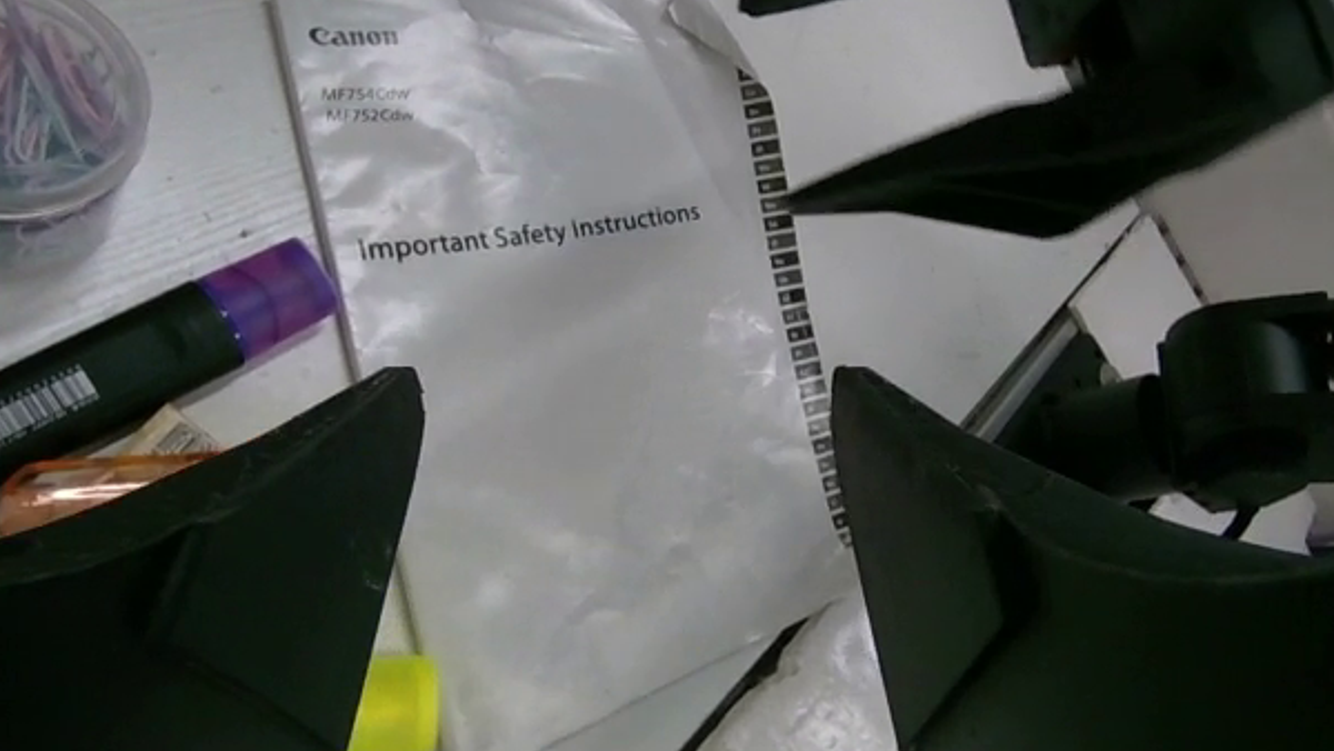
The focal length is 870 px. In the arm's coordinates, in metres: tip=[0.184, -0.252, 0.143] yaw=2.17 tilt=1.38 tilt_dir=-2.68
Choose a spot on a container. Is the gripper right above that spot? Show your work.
Container: pixel (41, 83)
Where the gripper would land: (354, 518)
Offset right in the picture ≈ -0.100 m
Offset up in the picture ≈ 0.078 m
Picture right, in the arm's axes = (cos(yaw), sin(yaw)) = (cos(2.17), sin(2.17)) = (-0.564, 0.826)
Picture up, in the arm's axes = (-sin(yaw), cos(yaw)) = (-0.826, -0.564)
Move = offset right · picture right + offset up · picture up = -0.100 · (-0.564, 0.826) + 0.078 · (-0.826, -0.564) = (-0.008, -0.127) m
Target = tip + move = (0.184, -0.252) + (-0.008, -0.127) = (0.176, -0.379) m
Distance to move = √((-0.008)² + (-0.127)²) = 0.127 m
Lined up (within 0.02 m)? 0.127 ≥ 0.02, so no
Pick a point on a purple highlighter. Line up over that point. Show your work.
Purple highlighter: pixel (92, 387)
Where the gripper would land: (354, 518)
Offset right in the picture ≈ -0.074 m
Offset up in the picture ≈ 0.021 m
Picture right, in the arm's axes = (cos(yaw), sin(yaw)) = (cos(2.17), sin(2.17)) = (-0.564, 0.826)
Picture up, in the arm's axes = (-sin(yaw), cos(yaw)) = (-0.826, -0.564)
Move = offset right · picture right + offset up · picture up = -0.074 · (-0.564, 0.826) + 0.021 · (-0.826, -0.564) = (0.024, -0.073) m
Target = tip + move = (0.184, -0.252) + (0.024, -0.073) = (0.208, -0.325) m
Distance to move = √(0.024² + (-0.073)²) = 0.077 m
Lined up before moving (within 0.02 m)? 0.077 ≥ 0.02, so no
